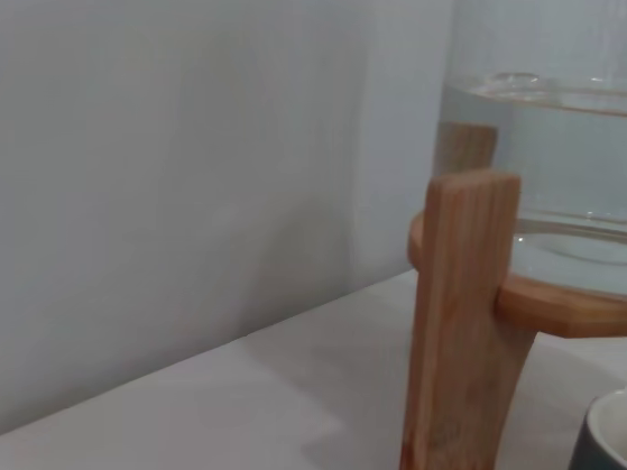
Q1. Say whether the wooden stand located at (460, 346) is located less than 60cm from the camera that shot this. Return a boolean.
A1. True

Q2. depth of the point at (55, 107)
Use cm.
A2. It's 30.8cm away.

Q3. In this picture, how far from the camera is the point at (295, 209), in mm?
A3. 445mm or so.

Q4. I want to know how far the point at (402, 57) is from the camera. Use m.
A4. I'd estimate 0.479m.

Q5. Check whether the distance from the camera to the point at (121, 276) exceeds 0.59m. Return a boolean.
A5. False

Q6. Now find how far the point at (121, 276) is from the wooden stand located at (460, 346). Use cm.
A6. They're about 19.6cm apart.

